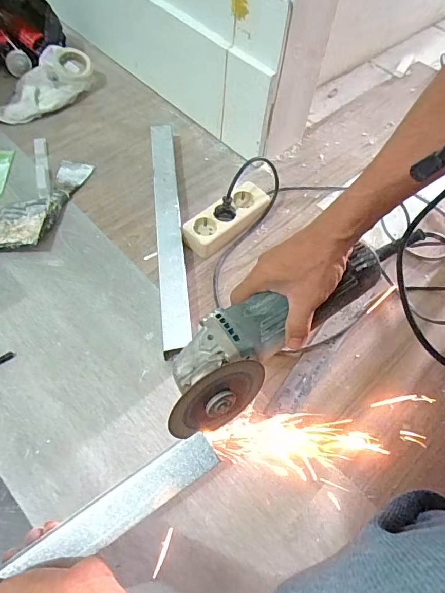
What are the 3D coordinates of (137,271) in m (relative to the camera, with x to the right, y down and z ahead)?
(-0.131, -0.038, 0.636)

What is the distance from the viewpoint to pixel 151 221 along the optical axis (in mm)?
681

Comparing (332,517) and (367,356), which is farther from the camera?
(367,356)

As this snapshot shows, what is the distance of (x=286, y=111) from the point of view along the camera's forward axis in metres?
0.71

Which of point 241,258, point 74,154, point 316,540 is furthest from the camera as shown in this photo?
point 74,154

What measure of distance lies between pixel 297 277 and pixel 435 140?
6.19 inches

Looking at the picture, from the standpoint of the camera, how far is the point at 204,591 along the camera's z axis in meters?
0.44

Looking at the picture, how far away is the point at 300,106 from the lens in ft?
2.40

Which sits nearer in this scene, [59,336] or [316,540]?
[316,540]

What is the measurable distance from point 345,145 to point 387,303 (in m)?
0.36

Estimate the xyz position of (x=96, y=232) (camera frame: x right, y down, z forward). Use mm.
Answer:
(-204, -104, 667)

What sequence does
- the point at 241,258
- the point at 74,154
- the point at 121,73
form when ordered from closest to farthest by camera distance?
1. the point at 241,258
2. the point at 74,154
3. the point at 121,73

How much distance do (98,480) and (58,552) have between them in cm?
12.5

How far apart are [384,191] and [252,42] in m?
0.40

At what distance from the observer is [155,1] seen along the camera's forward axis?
707 mm

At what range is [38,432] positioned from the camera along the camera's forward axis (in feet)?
1.66

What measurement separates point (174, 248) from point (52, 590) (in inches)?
16.87

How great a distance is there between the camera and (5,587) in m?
0.32

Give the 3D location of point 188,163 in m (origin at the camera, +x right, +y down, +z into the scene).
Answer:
(-0.062, -0.246, 0.762)

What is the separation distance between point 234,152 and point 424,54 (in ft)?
2.04

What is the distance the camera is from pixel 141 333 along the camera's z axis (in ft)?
1.91

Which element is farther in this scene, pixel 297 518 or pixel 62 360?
pixel 62 360

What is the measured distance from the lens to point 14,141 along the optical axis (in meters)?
0.75
